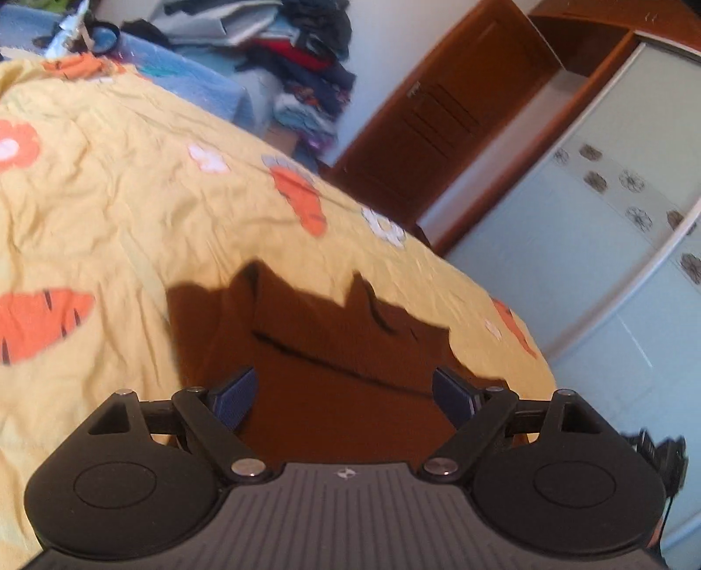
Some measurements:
Input: Using depth, how far is the yellow bedspread at 109,209 from the brown garment at 342,376?
Output: about 238 millimetres
Input: please estimate depth for the yellow bedspread at 109,209
Output: about 209 millimetres
Input: Find the depth of the point at 514,62.
Output: about 1793 millimetres
Input: Need to know the nearer one: the brown garment at 342,376 or the point at 593,111.
Output: the brown garment at 342,376
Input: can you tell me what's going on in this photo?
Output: a gripper is held over a bed with a yellow patterned bedspread and a brown garment lying on it, with piled clothes, a wooden door and pale cabinet panels behind.
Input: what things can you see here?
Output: a brown garment, a yellow bedspread, a pile of clothes, a wooden door, pale cabinet panels with flower designs, and a black gripper.
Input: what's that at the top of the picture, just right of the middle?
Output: it's a brown wooden door.
